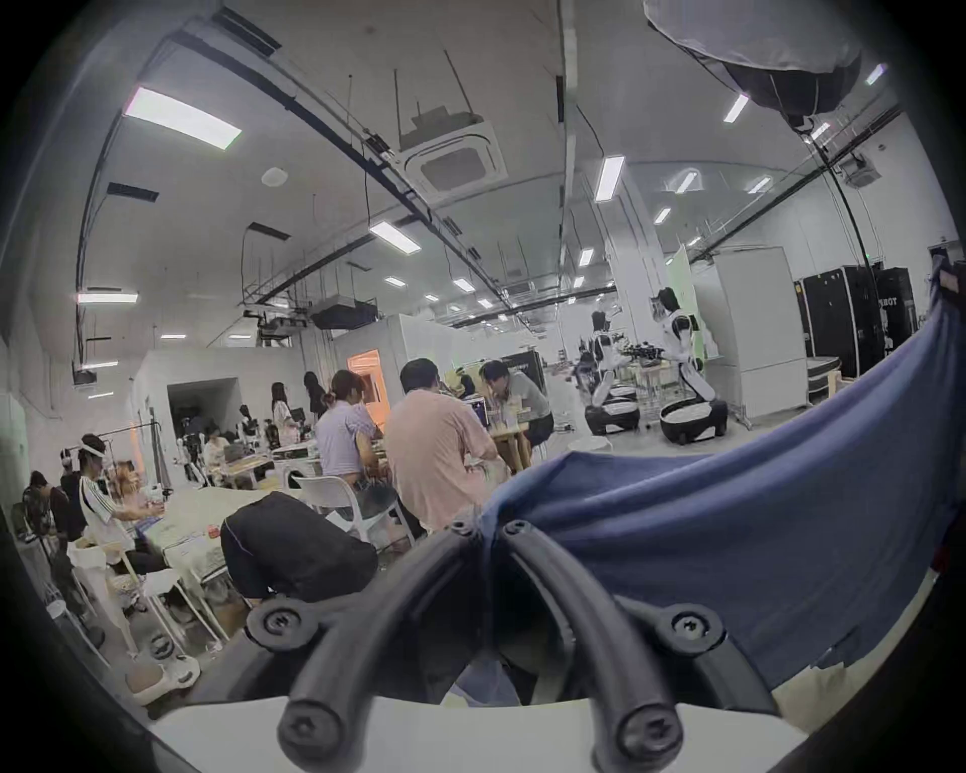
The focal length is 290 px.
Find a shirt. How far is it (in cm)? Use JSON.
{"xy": [430, 431], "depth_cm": 123.6}
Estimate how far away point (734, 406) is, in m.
2.356
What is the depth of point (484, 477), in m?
1.381
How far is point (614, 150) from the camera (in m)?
4.123
